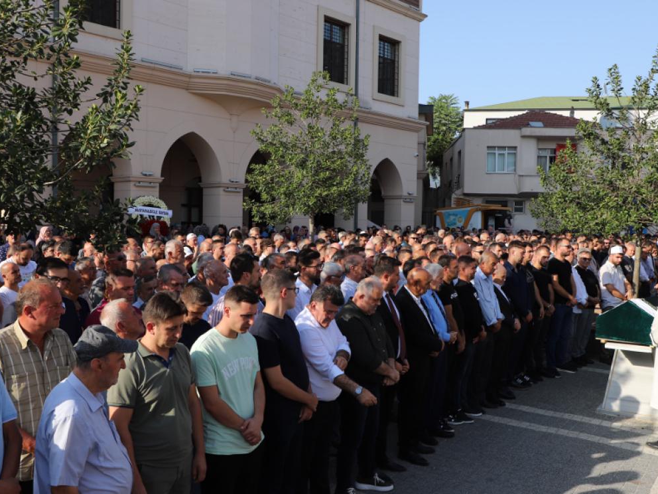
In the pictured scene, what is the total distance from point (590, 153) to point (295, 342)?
35.5 ft

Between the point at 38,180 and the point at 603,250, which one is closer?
the point at 38,180

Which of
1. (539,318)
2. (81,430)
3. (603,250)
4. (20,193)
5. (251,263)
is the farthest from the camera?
(603,250)

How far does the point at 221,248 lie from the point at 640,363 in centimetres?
568

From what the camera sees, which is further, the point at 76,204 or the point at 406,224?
the point at 406,224

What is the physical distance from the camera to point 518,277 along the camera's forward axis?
974 cm

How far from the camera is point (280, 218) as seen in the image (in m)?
20.3

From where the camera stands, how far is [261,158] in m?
28.7

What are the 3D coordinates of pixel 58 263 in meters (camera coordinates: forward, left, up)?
(6.03, 2.32, -0.14)

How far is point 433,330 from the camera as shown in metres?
7.23

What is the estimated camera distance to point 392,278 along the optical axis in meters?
7.05

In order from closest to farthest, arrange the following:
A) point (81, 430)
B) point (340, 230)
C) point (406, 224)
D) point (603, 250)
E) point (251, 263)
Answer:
1. point (81, 430)
2. point (251, 263)
3. point (603, 250)
4. point (340, 230)
5. point (406, 224)

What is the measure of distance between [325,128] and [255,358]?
1815cm

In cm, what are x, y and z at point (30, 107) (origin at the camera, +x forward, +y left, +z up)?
(547, 232, 109)

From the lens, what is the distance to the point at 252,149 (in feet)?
76.3

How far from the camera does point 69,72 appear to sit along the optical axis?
20.0ft

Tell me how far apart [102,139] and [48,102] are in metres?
0.87

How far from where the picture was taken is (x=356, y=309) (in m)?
6.14

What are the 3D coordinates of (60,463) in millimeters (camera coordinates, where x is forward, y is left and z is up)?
(3270, 1250, -1007)

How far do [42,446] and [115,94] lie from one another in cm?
297

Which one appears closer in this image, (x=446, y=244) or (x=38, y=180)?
(x=38, y=180)

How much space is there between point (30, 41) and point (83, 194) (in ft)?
4.41

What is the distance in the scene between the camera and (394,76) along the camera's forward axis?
29.4 metres
